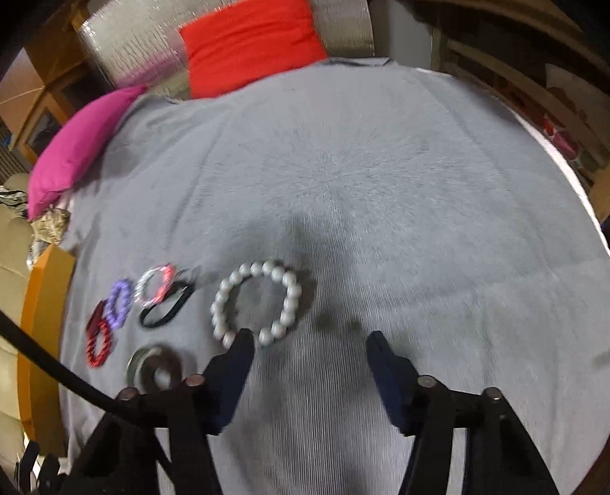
What's the depth of the spot at pixel (219, 349) in this frame? No need to be exact. -> Measured from the camera, the spot at pixel (219, 349) is 146 millimetres away.
Depth estimate for the spot at pixel (289, 121), please. No need to be exact. -> The spot at pixel (289, 121) appears at a camera distance of 280 millimetres.
The spot at pixel (242, 350) vs the spot at pixel (414, 107), which is nearer the lens? -> In the comparison between the spot at pixel (242, 350) and the spot at pixel (414, 107), the closer to the camera is the spot at pixel (242, 350).
Which one is less deep in the scene, the spot at pixel (399, 125) or the spot at pixel (318, 334)? -> Looking at the spot at pixel (399, 125) and the spot at pixel (318, 334), what sits nearer the lens is the spot at pixel (318, 334).
How far is the spot at pixel (382, 164) from me, looking through this camera? No need to be exact. -> The z-distance from the camera to the spot at pixel (382, 164) is 202 millimetres.
Find the distance between the spot at pixel (219, 349) and the spot at pixel (414, 107). No need to be exact. -> The spot at pixel (219, 349) and the spot at pixel (414, 107) are 333 millimetres apart.
